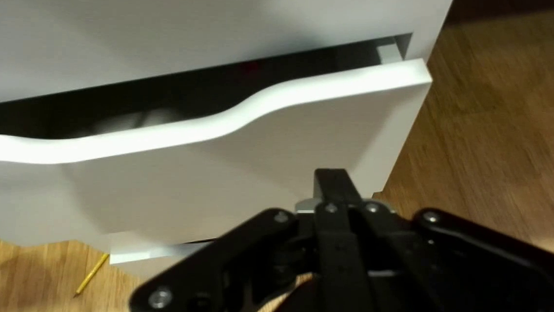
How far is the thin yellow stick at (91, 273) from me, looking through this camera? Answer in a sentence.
The distance between the lens and the thin yellow stick at (91, 273) is 62.8 cm.
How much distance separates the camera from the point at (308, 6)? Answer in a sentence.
The point at (308, 6) lies at roughly 17.1 cm from the camera.
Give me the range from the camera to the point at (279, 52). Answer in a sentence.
The photo places the point at (279, 52) at a depth of 19.5 cm.
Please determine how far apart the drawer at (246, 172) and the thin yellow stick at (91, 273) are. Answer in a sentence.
The segment joining the drawer at (246, 172) and the thin yellow stick at (91, 273) has a length of 52.5 cm.
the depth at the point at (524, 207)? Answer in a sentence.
The estimated depth of the point at (524, 207) from the camera is 62.4 cm.
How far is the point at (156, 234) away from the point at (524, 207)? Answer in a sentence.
The straight-line distance between the point at (156, 234) and the point at (524, 207) is 60.5 cm.
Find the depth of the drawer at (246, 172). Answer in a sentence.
The camera's distance to the drawer at (246, 172) comes out to 25.1 cm.
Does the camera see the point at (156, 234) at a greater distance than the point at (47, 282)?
no
